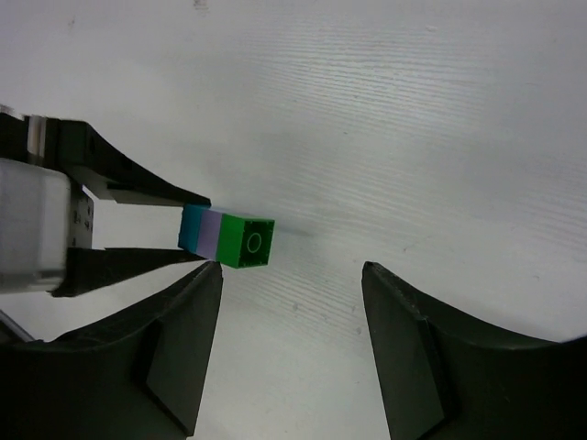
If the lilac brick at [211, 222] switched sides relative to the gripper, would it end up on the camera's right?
yes
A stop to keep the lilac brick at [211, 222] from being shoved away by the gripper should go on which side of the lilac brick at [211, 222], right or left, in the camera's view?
left
